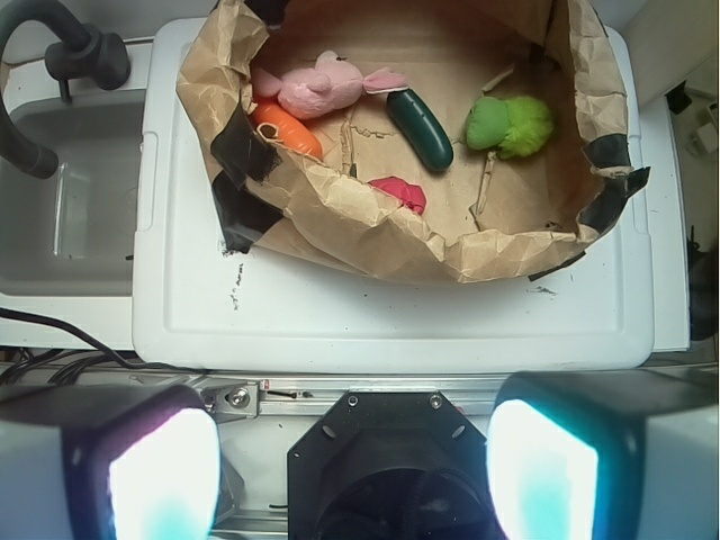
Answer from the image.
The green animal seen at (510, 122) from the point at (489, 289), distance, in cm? approx. 12.5 centimetres
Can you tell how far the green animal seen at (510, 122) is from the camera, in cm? approx. 26.7 centimetres
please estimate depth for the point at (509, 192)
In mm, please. approx. 282 millimetres
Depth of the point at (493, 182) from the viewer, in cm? approx. 28.3 centimetres
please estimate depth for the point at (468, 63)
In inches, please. approx. 11.6 inches
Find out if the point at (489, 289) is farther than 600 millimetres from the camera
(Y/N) N
